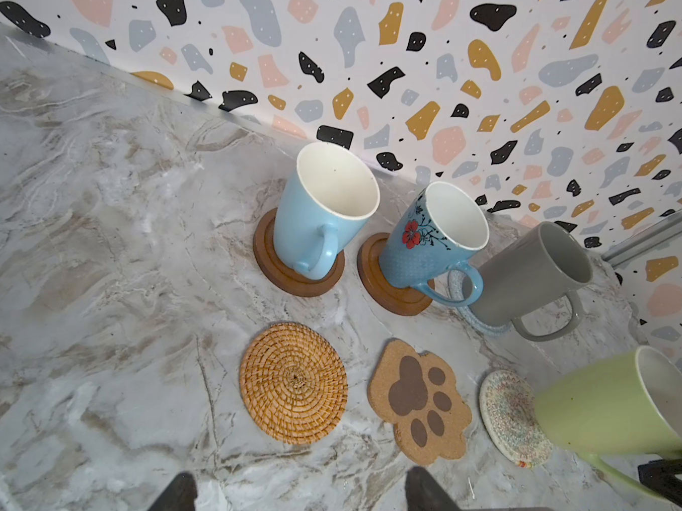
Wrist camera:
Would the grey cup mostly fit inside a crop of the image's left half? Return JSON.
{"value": "no"}

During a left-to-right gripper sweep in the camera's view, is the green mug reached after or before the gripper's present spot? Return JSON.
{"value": "after"}

